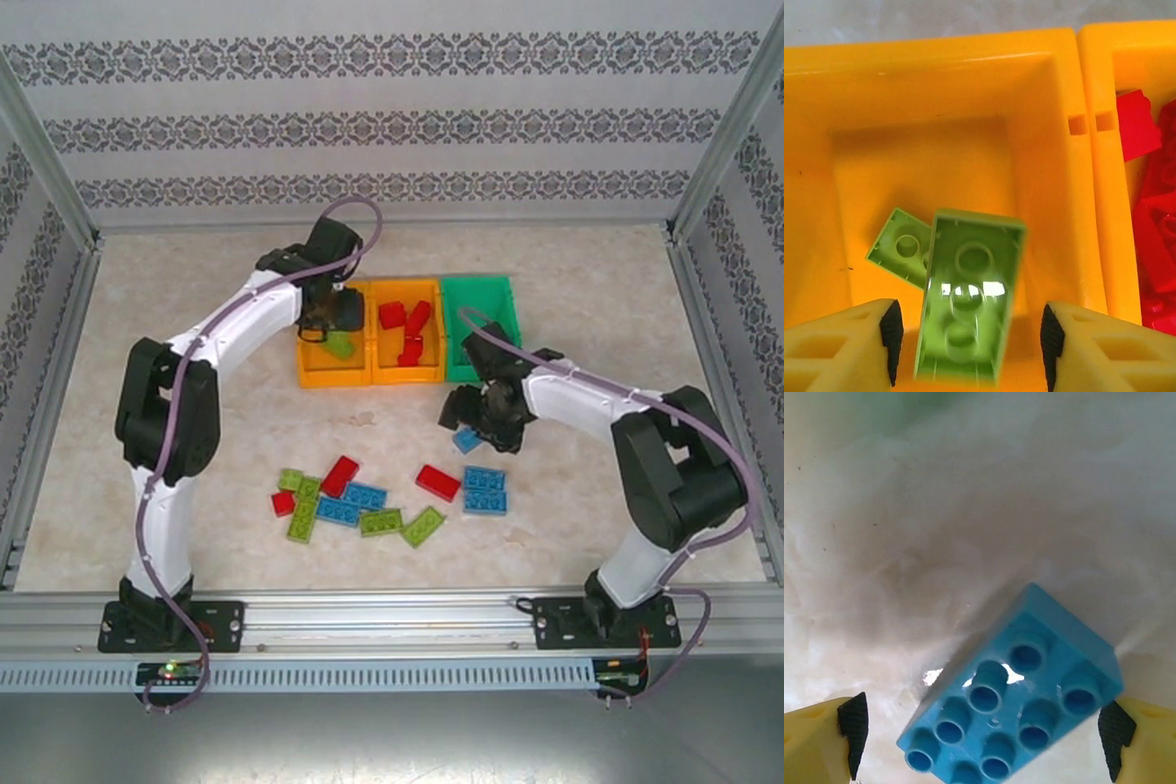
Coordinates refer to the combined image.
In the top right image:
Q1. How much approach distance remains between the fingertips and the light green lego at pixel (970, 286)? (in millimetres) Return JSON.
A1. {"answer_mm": 22}

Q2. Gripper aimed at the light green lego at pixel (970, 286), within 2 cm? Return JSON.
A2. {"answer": true}

